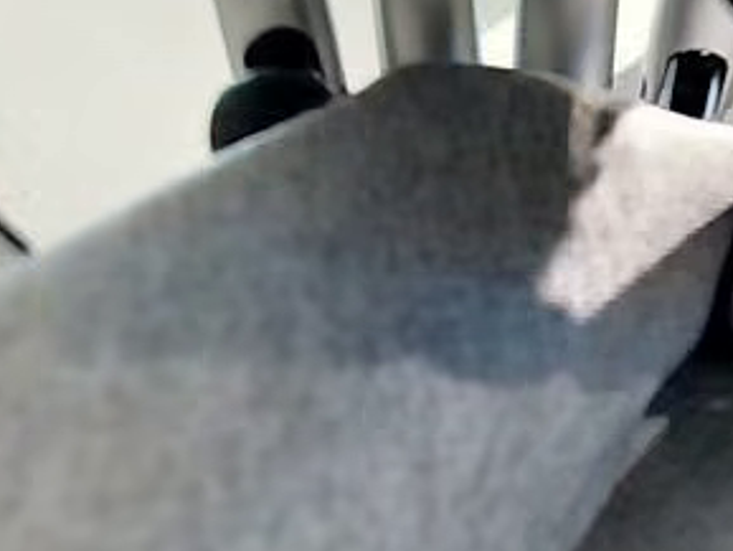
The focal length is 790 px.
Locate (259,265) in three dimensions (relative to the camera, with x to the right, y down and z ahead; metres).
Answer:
(-0.011, -0.001, 0.087)

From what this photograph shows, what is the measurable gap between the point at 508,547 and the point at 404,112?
5.7 cm

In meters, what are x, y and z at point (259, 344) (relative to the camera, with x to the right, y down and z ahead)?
(-0.010, 0.007, 0.081)

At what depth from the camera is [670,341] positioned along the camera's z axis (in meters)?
0.088

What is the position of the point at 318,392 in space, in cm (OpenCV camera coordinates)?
(-0.4, 1.1, 7.9)

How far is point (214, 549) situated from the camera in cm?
6.9

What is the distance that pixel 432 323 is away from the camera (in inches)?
3.36

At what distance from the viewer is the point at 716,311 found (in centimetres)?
9.2

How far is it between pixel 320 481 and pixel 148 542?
0.014m

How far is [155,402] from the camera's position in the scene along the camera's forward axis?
7.8cm

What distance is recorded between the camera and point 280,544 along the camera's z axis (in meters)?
0.070

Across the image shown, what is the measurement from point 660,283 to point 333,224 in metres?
0.038

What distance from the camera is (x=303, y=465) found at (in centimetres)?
7.5

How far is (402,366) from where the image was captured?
0.082m

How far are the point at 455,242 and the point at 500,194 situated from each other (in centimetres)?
1.0

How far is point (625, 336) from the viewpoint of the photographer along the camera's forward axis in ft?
0.284
